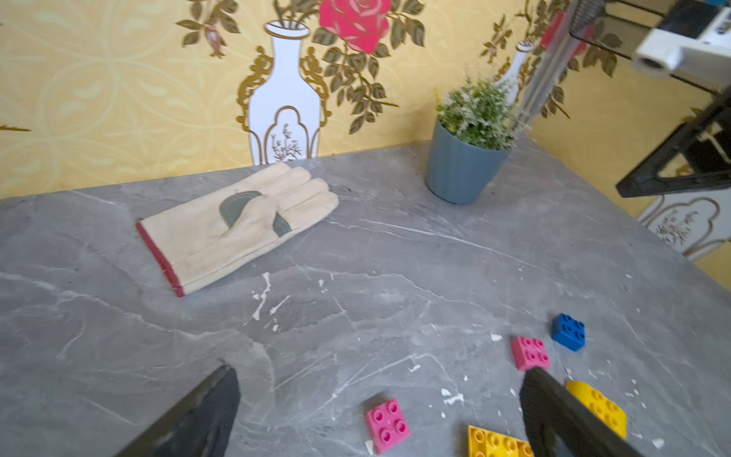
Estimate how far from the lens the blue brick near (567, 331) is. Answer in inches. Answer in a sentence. From the viewpoint of this photo, the blue brick near (567, 331) is 14.4 in away.
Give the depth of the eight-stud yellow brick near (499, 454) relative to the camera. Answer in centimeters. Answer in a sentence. The range from the camera to the eight-stud yellow brick near (499, 454) is 27.4 cm.
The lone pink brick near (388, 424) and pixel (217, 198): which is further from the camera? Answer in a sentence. Looking at the lone pink brick near (388, 424) and pixel (217, 198), the one further back is pixel (217, 198).
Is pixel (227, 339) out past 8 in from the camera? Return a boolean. True
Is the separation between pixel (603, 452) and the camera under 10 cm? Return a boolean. True
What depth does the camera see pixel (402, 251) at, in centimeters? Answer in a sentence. Along the camera's viewing axis, pixel (402, 251) is 43.8 cm out.
